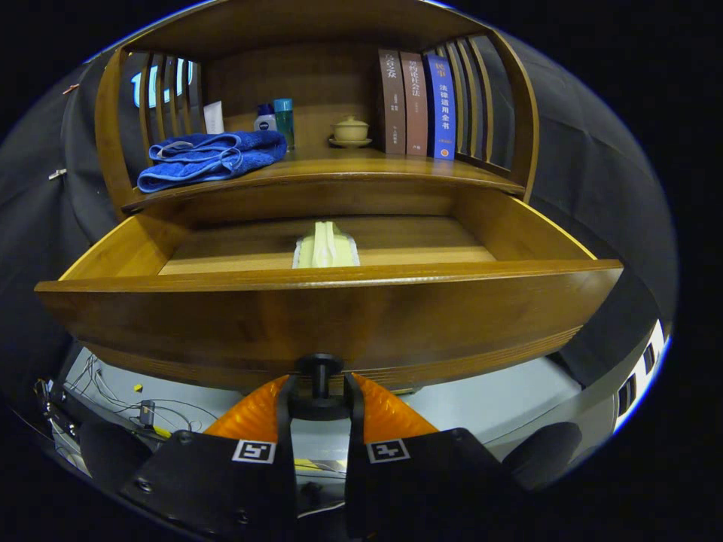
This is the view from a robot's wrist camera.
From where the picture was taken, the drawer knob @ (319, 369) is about 11.9 centimetres away.
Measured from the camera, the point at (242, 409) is 8.2 centimetres away.
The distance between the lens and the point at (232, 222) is 37.7 centimetres.
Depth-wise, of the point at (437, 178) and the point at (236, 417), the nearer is the point at (236, 417).
